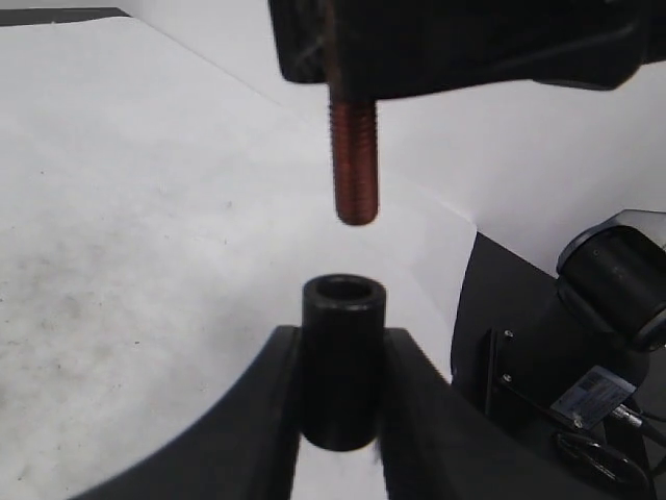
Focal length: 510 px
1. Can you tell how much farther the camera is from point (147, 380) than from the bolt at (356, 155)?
Approx. 21.8 cm.
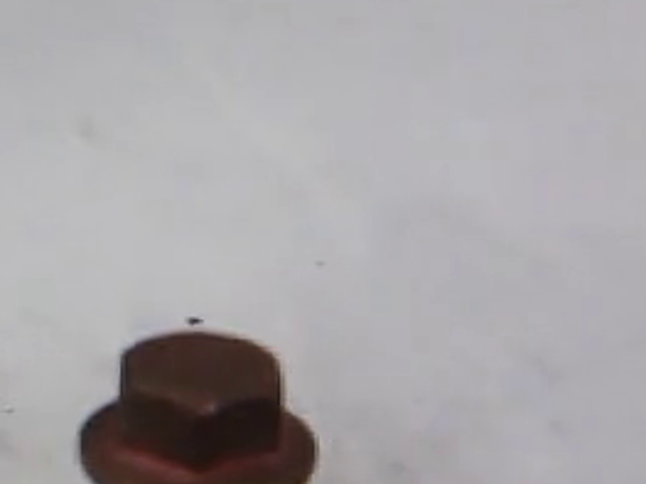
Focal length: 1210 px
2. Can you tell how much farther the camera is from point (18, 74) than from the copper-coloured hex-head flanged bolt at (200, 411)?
Approx. 34.7 cm.
